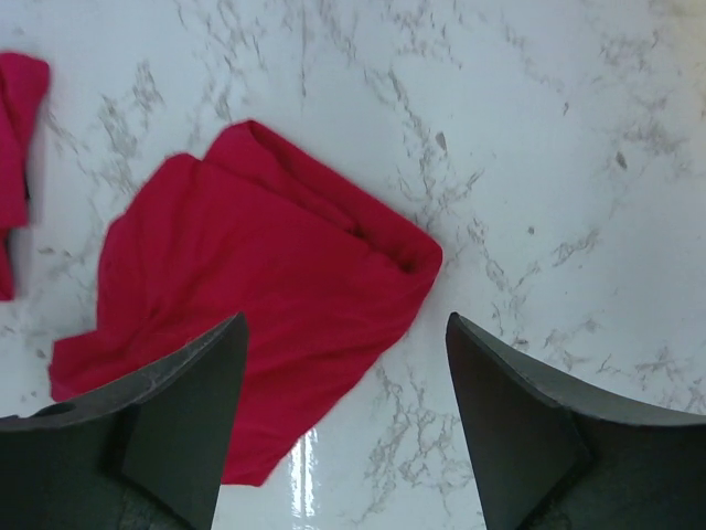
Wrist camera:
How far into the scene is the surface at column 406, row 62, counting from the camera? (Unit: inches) 13.6 inches
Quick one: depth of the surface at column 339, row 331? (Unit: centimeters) 29.7 centimeters
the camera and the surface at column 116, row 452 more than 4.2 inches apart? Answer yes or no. No
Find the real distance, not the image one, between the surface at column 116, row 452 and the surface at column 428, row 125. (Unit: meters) 0.316 meters
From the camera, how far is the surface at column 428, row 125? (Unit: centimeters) 33.5 centimeters
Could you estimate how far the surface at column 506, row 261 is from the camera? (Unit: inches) 12.3 inches
